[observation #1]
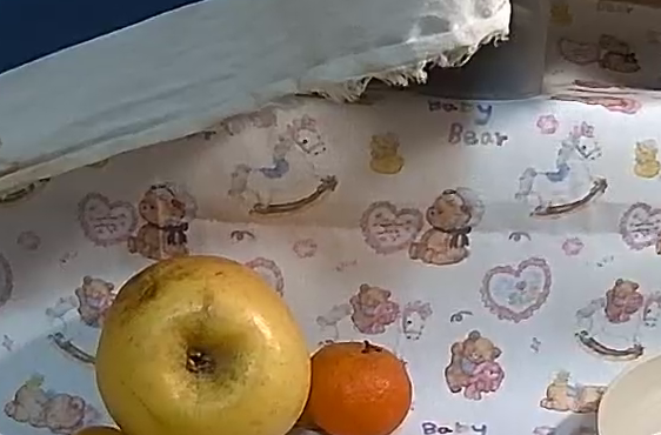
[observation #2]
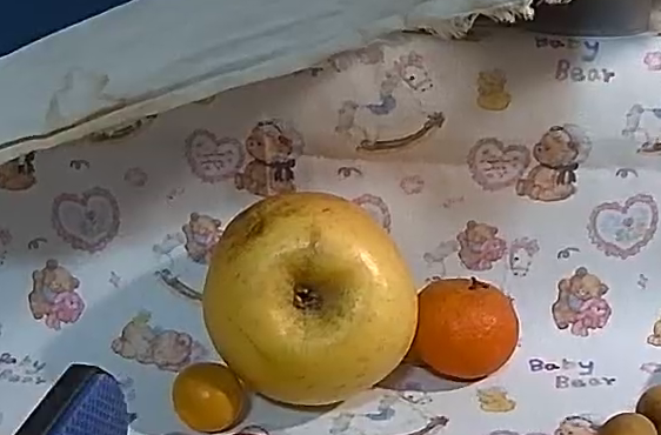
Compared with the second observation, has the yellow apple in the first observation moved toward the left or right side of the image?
Left
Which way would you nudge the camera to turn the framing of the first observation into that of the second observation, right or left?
Left
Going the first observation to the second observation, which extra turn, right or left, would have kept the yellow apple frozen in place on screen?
Right
